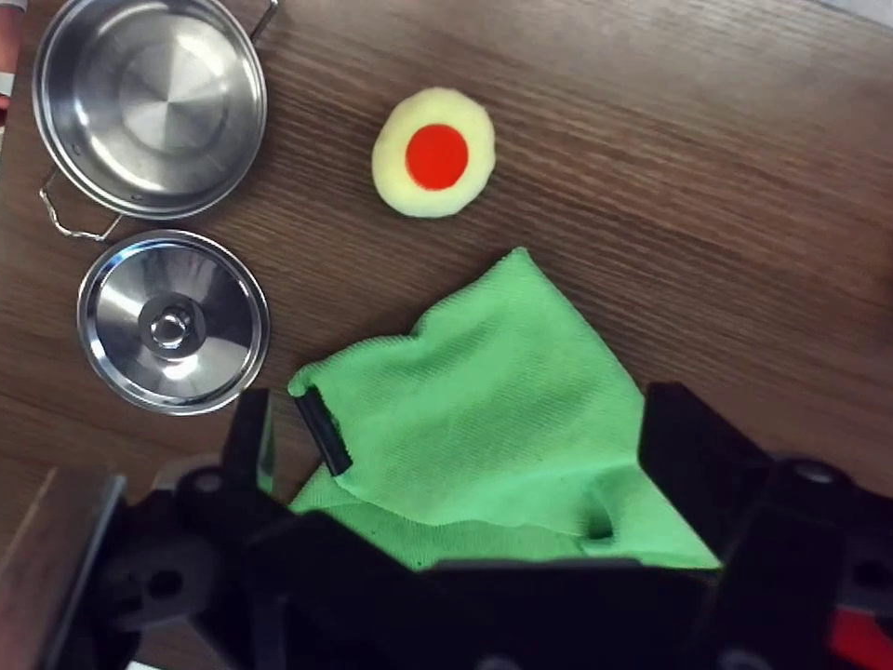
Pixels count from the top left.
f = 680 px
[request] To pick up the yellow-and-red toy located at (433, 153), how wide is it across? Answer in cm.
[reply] 5.0 cm, roughly.
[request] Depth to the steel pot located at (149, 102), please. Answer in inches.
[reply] Estimated at 12.2 in.
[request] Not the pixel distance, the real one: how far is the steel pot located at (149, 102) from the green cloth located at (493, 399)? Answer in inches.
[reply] Best guess: 8.4 in.
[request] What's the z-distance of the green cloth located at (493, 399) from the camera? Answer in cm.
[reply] I'd say 33.2 cm.
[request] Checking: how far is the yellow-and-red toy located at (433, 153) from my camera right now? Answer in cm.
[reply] About 28.2 cm from the camera.
